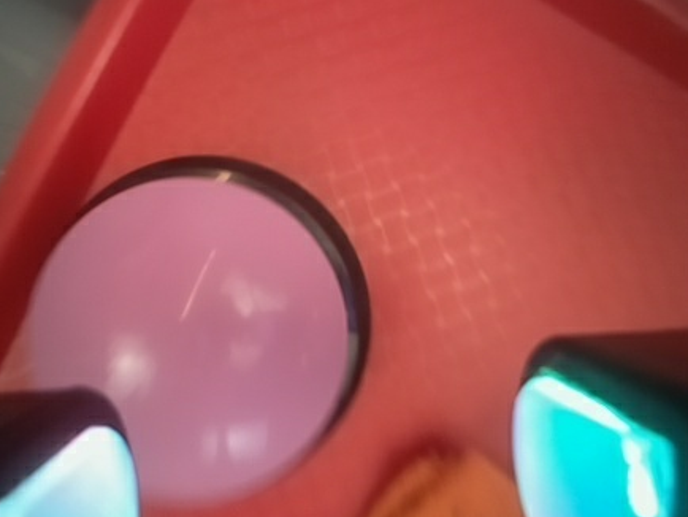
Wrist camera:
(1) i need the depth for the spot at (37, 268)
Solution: 0.134 m
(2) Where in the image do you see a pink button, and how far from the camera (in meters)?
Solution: (189, 321), 0.111 m
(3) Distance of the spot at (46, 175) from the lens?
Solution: 0.124 m
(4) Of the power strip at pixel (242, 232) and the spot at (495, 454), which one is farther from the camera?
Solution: power strip not found
